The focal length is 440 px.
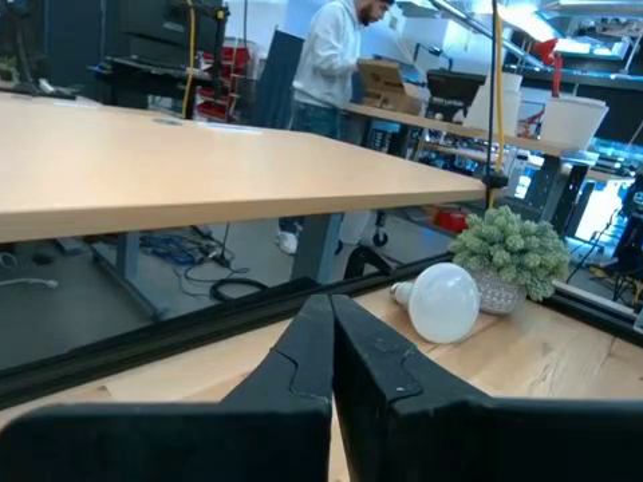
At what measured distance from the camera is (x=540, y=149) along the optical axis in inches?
81.61

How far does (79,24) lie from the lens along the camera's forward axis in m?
2.300

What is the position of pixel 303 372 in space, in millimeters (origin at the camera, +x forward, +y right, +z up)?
(67, -3, -20)

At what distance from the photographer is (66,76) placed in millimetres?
2329

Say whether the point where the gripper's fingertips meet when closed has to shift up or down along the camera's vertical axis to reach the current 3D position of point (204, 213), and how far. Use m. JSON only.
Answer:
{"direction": "up", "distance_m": 0.051}

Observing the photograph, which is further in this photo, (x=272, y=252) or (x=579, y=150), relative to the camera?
(x=272, y=252)

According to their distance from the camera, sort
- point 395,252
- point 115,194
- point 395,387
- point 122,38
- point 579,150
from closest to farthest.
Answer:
point 395,387, point 115,194, point 579,150, point 122,38, point 395,252

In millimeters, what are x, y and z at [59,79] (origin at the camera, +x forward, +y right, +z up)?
(2305, -1456, 897)

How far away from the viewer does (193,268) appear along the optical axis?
2295 millimetres

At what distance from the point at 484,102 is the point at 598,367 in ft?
6.521

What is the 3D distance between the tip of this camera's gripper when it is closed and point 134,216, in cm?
36.9

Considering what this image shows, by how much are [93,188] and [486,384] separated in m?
0.466

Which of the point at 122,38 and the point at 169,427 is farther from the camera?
the point at 122,38

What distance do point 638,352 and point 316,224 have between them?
2.660ft

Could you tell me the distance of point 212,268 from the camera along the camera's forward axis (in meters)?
2.348

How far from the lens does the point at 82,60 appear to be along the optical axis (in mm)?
2361

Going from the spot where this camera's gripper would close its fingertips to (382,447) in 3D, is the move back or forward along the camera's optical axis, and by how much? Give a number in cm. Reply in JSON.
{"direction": "back", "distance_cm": 4.4}

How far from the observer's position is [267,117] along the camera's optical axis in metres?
3.158

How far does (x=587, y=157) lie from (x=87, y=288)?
8.078 ft

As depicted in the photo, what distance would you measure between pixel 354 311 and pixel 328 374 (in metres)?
0.030

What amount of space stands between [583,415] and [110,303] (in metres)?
1.990

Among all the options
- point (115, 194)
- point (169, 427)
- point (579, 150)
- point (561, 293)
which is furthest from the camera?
point (579, 150)

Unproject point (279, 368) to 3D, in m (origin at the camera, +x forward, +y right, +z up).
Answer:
(0.068, -0.007, -0.020)

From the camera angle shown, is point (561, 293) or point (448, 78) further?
point (448, 78)

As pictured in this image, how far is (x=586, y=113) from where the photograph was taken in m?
2.055

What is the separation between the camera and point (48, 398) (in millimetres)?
313

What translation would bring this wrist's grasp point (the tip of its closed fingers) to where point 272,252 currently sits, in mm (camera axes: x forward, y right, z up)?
(2683, -324, -54)
